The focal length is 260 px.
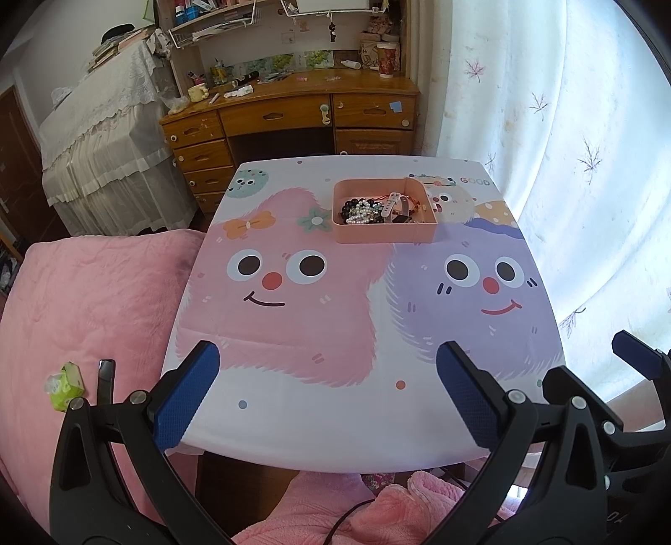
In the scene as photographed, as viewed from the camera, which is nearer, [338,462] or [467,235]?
[338,462]

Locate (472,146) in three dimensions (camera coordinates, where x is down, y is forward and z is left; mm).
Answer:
(-339, 615, -418)

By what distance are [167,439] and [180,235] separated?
78.1 cm

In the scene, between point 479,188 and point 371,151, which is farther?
point 371,151

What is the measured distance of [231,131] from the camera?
998mm

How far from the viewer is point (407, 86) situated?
84.0 centimetres

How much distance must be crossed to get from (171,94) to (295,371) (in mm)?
1506

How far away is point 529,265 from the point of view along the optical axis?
39.1 centimetres

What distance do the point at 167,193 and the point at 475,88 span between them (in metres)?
1.488

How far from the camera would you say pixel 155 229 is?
1395 mm

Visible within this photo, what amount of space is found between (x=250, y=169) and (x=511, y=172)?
0.647m

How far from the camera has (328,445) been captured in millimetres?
266

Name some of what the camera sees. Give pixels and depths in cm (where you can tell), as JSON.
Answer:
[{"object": "pink quilted bed", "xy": [84, 302]}, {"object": "pink tray", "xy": [384, 234], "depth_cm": 43.0}, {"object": "wooden desk", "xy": [293, 109], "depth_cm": 91.6}, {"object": "green packet", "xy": [65, 384]}, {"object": "cartoon-printed table", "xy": [335, 419], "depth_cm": 28.7}]

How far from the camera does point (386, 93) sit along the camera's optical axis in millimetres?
826

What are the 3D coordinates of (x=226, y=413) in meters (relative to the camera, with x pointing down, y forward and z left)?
(0.210, 0.294, 0.143)

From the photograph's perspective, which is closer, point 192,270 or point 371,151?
point 192,270

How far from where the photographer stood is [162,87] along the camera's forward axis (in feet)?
3.021

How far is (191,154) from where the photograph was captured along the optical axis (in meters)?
1.090
